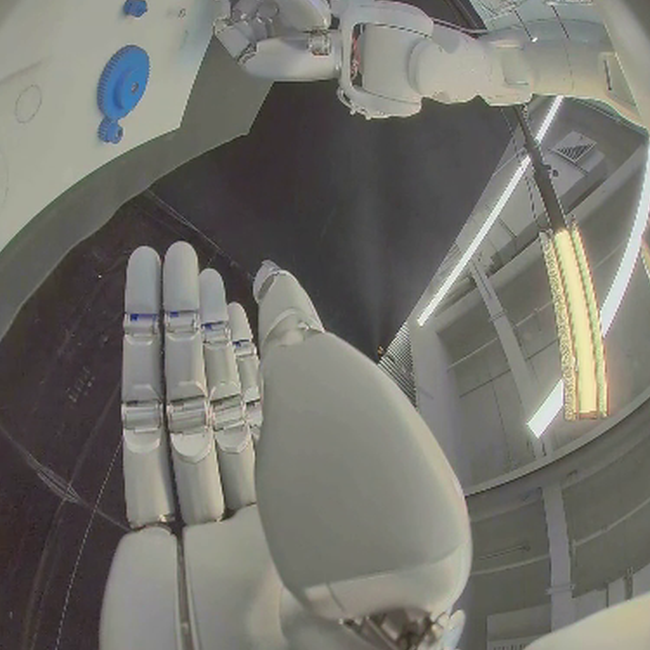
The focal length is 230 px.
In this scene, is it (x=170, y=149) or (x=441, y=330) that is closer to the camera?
(x=170, y=149)

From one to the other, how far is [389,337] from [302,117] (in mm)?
995

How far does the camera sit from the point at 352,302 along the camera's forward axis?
3.808ft

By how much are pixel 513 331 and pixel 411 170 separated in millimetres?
1987

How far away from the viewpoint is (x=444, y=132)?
81.9cm

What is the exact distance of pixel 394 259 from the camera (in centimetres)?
108.1

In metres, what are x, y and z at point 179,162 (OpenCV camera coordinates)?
(-0.254, -0.245, 0.339)

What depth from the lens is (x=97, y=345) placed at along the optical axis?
18.75 inches

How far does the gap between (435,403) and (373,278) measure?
1433 millimetres

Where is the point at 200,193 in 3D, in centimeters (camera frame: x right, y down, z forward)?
(-44.1, -39.7, 73.5)

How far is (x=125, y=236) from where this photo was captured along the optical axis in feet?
1.978

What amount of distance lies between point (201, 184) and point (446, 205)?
1038mm

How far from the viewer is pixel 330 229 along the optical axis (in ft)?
3.111

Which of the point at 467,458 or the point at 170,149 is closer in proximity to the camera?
the point at 170,149

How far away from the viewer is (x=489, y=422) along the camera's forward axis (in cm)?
212.5

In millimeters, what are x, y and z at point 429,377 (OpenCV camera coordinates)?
(1019, 386, 2146)

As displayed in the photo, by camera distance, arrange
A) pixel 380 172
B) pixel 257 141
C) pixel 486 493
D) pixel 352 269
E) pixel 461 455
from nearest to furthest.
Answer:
pixel 257 141
pixel 380 172
pixel 352 269
pixel 486 493
pixel 461 455

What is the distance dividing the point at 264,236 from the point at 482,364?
8.948ft

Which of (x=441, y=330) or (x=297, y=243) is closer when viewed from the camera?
(x=297, y=243)

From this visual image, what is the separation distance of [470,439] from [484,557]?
1059 millimetres

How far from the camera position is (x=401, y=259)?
1.091 metres

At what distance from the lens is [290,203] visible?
2.806ft

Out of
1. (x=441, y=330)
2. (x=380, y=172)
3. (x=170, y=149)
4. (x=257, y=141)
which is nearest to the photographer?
(x=170, y=149)
